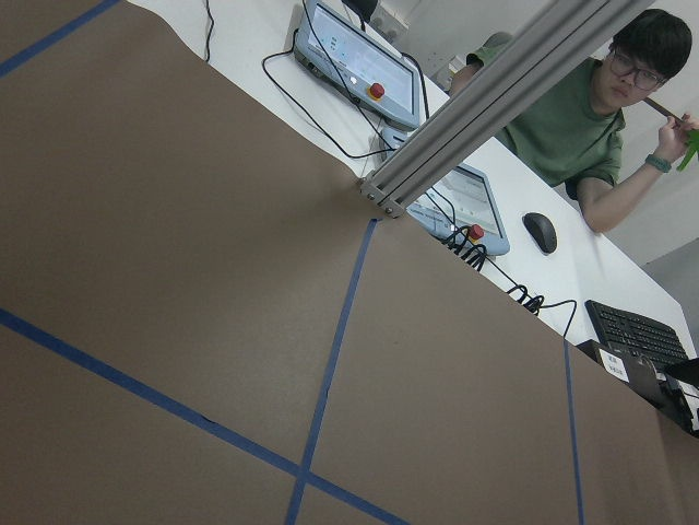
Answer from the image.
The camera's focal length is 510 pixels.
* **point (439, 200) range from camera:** 95.5 centimeters
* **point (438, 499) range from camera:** 51.1 centimeters
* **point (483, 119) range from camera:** 57.3 centimeters
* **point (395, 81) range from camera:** 109.5 centimeters
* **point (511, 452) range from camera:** 61.4 centimeters
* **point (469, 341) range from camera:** 67.2 centimeters
